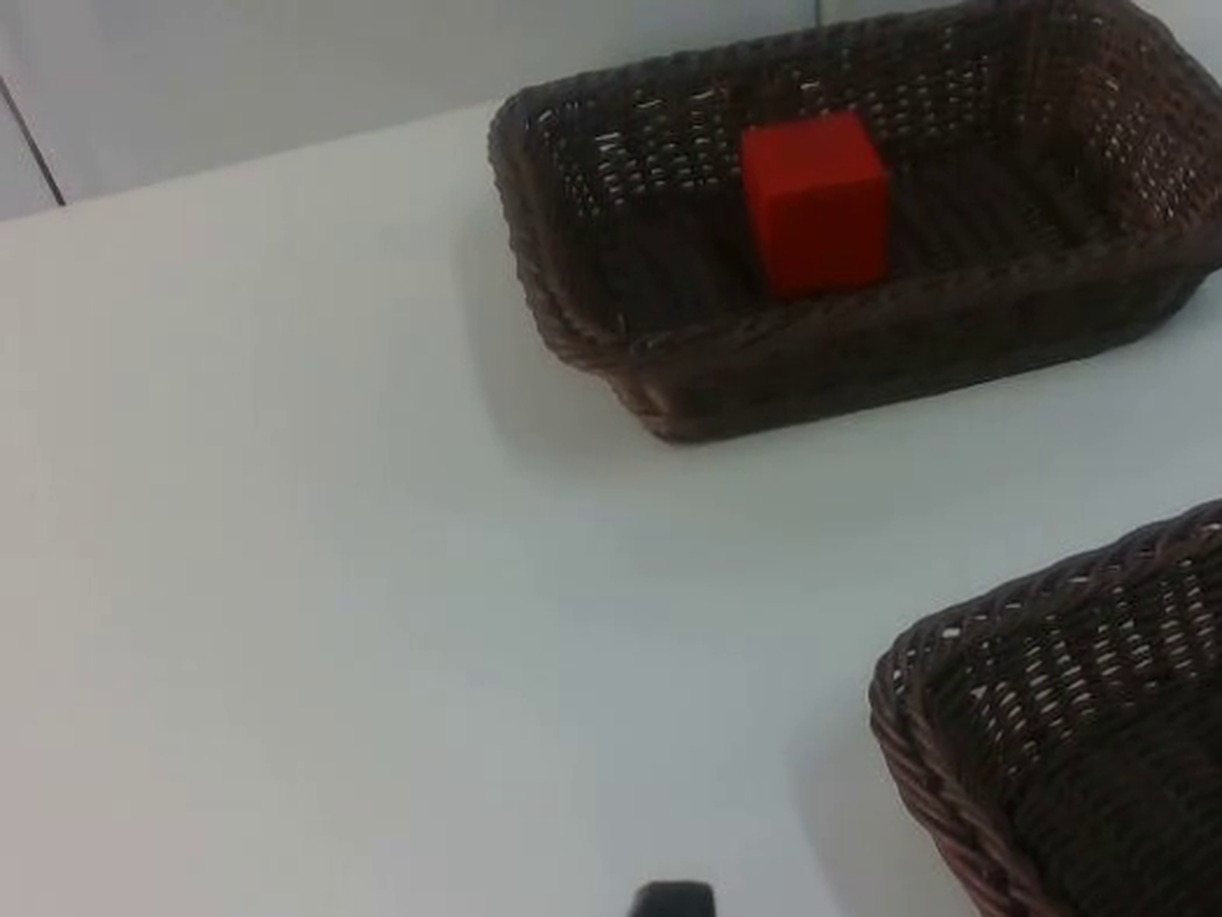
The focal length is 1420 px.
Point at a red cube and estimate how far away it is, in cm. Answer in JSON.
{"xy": [815, 203], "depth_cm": 55.9}
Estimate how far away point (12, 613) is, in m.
0.529
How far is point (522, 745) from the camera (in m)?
0.477
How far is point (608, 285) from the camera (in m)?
0.609
